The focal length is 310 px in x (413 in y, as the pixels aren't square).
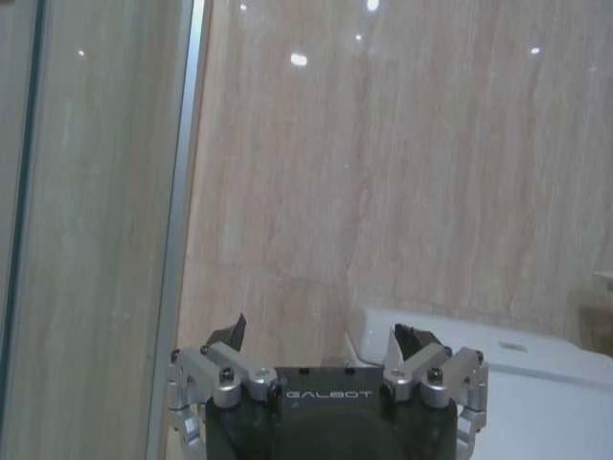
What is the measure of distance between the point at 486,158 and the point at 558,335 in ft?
1.218

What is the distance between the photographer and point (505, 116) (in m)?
0.723

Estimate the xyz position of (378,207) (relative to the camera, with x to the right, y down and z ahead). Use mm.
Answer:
(162, -48, 704)

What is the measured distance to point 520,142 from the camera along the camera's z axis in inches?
28.60

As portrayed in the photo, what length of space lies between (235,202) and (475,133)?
56.9 cm

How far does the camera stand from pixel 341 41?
2.278ft

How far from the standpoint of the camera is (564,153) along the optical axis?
2.404ft

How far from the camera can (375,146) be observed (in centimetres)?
70.3

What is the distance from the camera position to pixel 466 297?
0.721 meters

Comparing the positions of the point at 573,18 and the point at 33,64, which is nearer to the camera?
the point at 33,64

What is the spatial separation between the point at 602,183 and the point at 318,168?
69.2 centimetres

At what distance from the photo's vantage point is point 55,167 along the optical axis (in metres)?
0.617

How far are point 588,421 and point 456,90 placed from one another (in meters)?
0.546

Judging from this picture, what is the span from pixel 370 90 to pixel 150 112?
0.479m

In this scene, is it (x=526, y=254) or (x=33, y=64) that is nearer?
(x=33, y=64)

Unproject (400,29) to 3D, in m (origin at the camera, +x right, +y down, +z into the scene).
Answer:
(0.213, -0.354, 0.702)

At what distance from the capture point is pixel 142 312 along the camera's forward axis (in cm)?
74.0

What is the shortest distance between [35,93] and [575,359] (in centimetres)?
104.4

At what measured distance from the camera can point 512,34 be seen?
0.719 meters

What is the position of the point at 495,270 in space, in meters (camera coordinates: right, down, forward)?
(0.446, 0.062, 0.727)
